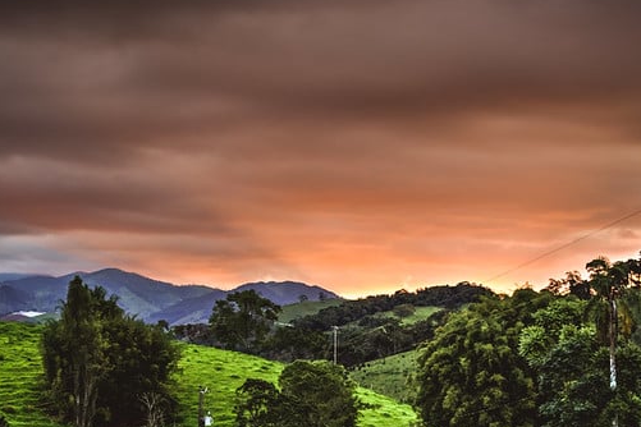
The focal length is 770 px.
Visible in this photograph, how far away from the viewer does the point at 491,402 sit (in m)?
54.7

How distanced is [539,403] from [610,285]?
47.4 ft

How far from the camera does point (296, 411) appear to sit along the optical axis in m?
55.4

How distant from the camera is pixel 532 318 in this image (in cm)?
5824

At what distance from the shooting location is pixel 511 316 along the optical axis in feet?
196

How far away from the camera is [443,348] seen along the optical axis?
59097 millimetres

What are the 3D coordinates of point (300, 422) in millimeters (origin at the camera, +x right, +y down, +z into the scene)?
(-1468, 15006, 54987)

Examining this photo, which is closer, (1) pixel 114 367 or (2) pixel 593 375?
(2) pixel 593 375

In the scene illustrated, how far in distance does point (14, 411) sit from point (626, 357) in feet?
192

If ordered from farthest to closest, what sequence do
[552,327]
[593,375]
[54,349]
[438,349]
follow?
[54,349] > [438,349] > [552,327] > [593,375]

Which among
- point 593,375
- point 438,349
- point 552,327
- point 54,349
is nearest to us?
point 593,375

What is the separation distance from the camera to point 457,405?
5622cm

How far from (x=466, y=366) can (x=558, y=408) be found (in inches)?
651

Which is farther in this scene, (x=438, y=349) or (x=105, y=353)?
(x=105, y=353)

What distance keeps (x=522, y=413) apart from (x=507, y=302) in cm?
943

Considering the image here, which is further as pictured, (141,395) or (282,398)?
(141,395)

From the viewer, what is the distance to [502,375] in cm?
5566

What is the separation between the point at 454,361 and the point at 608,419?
751 inches

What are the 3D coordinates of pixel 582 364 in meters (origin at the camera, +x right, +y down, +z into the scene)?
(14.22, 8.24, 42.08)

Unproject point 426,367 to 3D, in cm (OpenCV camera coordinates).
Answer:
(820, 1193, 5964)

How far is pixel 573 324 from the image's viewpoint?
169ft

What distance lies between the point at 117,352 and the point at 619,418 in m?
50.8

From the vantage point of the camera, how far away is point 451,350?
58417mm
